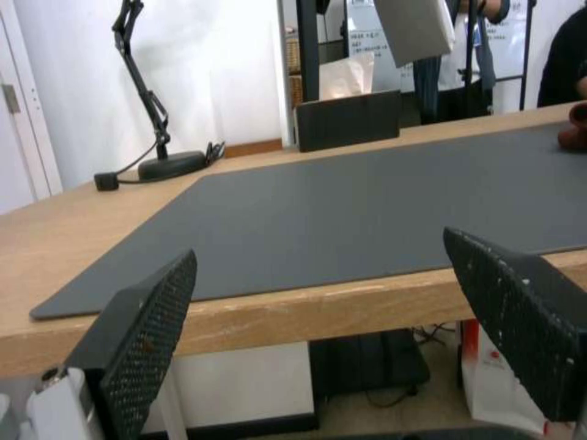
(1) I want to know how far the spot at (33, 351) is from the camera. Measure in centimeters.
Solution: 17.1 cm
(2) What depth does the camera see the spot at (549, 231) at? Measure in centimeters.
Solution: 20.4 cm
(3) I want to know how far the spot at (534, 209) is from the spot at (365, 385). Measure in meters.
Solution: 0.909 m
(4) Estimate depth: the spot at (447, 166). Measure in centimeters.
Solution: 38.6 cm
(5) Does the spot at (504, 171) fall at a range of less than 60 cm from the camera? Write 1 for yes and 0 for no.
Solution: 1
